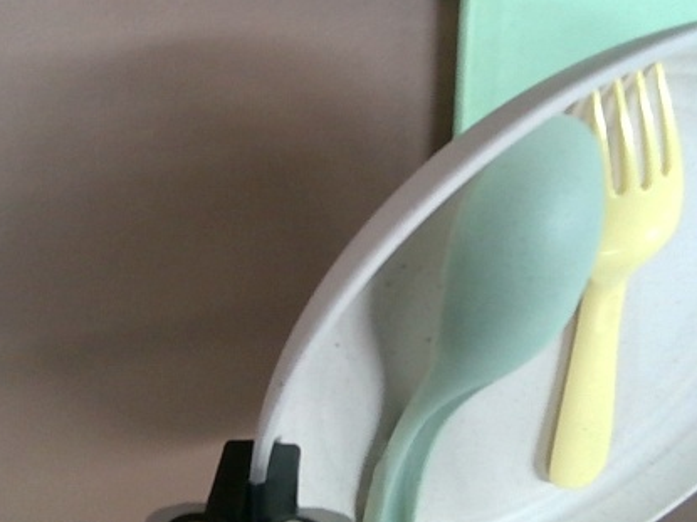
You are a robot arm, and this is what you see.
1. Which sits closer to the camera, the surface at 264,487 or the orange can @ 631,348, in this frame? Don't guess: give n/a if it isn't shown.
n/a
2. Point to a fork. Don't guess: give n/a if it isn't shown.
607,302
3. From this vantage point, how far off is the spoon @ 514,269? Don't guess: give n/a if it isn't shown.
14.2 centimeters
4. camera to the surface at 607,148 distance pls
14.7 centimeters
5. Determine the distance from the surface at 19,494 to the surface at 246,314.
14.3 centimeters
